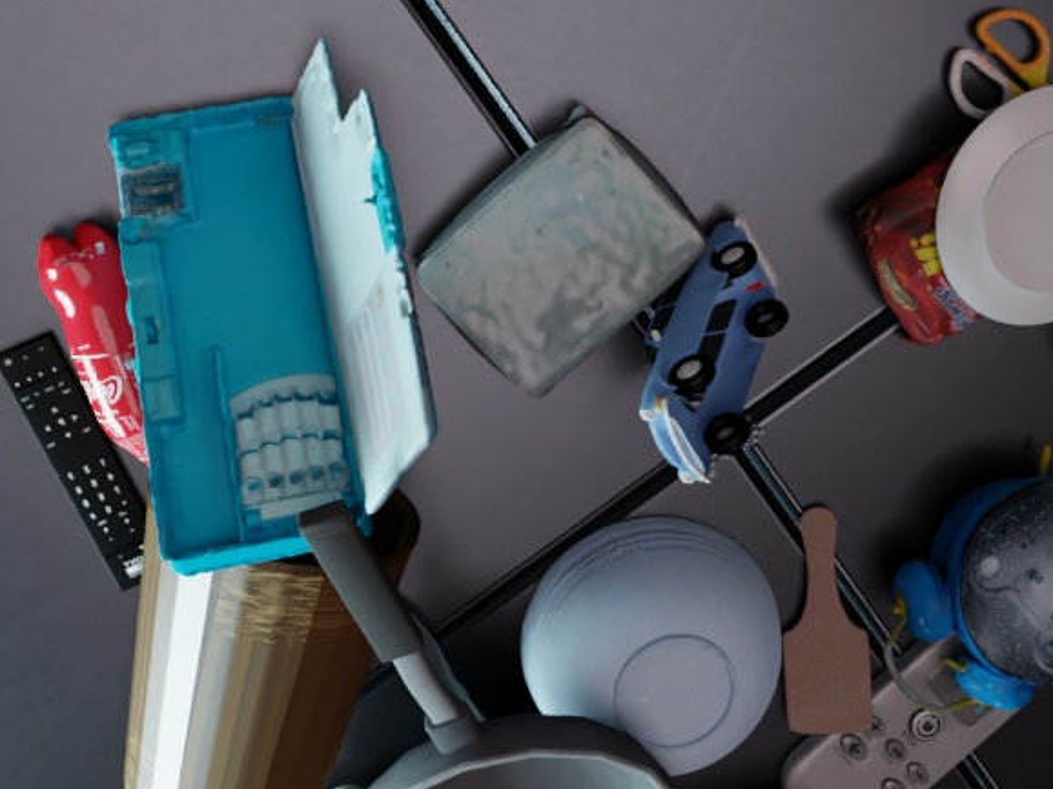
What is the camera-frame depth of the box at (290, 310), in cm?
76.9
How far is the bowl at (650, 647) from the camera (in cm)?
92.1
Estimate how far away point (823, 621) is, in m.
0.961
